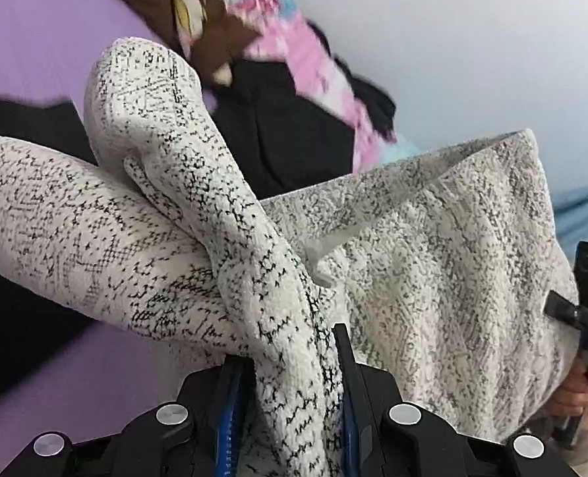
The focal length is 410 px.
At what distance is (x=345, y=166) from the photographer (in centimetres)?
102.3

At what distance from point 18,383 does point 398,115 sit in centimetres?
159.7

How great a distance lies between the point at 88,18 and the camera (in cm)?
64.2

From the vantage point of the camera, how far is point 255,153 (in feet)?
2.860

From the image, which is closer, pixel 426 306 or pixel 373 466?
pixel 373 466

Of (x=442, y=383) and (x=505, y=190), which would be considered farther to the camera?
(x=505, y=190)

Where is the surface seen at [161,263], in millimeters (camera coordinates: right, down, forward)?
(-37, 7, 110)

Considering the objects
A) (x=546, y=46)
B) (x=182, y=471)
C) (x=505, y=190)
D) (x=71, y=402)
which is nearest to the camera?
(x=182, y=471)

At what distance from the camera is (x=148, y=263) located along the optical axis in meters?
0.110

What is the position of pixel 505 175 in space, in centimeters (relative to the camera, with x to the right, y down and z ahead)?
(10.7, -3.2, 18.5)

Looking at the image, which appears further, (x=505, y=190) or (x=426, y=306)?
(x=505, y=190)

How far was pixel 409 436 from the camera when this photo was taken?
7.2 centimetres

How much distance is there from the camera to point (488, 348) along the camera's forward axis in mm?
153

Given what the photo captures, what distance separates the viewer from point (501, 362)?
0.165m

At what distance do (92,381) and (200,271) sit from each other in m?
0.394

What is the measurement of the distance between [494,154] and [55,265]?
0.195 meters

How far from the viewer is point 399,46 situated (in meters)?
1.371

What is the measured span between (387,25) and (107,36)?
3.349 feet

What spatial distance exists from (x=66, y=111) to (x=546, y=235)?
0.506m

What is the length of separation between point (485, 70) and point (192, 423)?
1.682 meters

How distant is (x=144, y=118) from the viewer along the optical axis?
109 mm

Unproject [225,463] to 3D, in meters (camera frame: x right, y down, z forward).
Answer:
(-0.013, 0.044, 0.070)

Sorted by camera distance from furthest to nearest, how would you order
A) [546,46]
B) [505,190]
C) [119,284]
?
[546,46], [505,190], [119,284]
